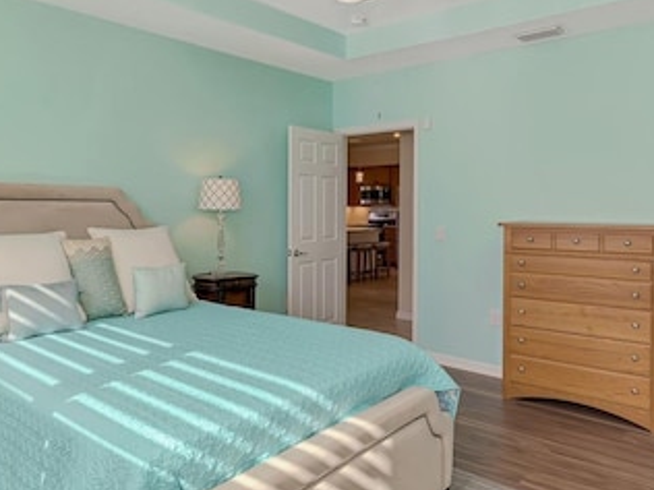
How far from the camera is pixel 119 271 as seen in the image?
10.8 ft

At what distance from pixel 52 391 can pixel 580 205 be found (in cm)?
377

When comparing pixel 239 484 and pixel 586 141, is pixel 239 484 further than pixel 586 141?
No

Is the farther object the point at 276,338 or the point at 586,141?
the point at 586,141

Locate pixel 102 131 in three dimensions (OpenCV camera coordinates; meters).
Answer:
(-1.52, -0.77, 3.73)

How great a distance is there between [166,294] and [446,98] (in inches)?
117

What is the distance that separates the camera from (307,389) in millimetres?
2092

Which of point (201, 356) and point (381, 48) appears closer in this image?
point (201, 356)

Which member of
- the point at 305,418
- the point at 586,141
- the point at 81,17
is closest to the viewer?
the point at 305,418

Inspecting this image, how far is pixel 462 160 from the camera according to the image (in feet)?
16.2

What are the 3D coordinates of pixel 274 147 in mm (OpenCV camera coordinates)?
(-484, -867, 5062)

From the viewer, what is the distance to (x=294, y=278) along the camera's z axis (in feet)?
16.9

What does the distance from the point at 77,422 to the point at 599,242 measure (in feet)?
10.8

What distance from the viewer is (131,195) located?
394cm

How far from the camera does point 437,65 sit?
4954mm

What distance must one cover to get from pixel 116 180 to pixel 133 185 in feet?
0.44

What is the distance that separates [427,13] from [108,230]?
2801 mm

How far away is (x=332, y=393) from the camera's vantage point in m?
2.15

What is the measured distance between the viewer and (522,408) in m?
4.12

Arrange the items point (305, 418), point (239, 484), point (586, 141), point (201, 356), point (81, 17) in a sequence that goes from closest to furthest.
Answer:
point (239, 484) → point (305, 418) → point (201, 356) → point (81, 17) → point (586, 141)

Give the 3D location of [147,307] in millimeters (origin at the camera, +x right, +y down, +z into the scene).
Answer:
(-1009, 341, 3192)

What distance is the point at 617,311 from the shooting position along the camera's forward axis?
383 centimetres

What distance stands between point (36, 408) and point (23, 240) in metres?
1.33
